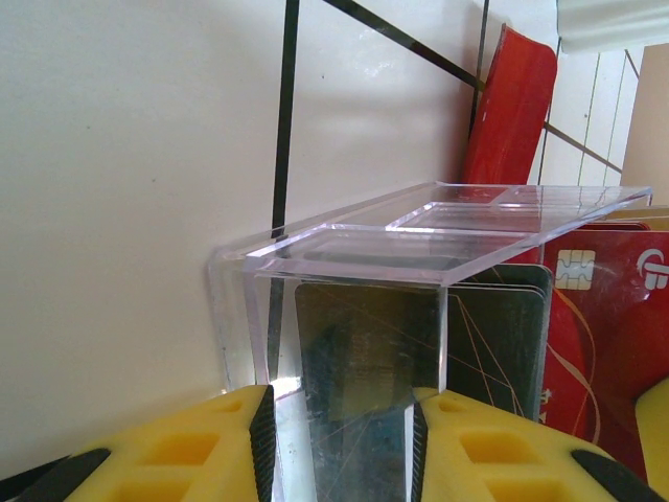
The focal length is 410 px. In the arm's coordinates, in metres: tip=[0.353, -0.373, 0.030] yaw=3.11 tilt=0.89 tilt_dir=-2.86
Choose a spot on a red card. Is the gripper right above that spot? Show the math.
Red card: at (607, 355)
Where the gripper would land: (285, 378)
Offset right in the picture ~ 0.059 m
Offset up in the picture ~ 0.004 m
Picture right, in the arm's axes = (cos(yaw), sin(yaw)) = (cos(3.11), sin(3.11)) = (-1.000, 0.032)
Picture up, in the arm's axes = (-sin(yaw), cos(yaw)) = (-0.032, -1.000)
Move = offset right * picture right + offset up * picture up = 0.059 * (-1.000, 0.032) + 0.004 * (-0.032, -1.000) = (-0.059, -0.002) m
Goal = tip + move = (0.353, -0.373) + (-0.059, -0.002) = (0.294, -0.375) m
Length of the move = sqrt((-0.059)**2 + (-0.002)**2) = 0.059 m
Lined up (within 0.02 m)? 0.059 >= 0.02, so no
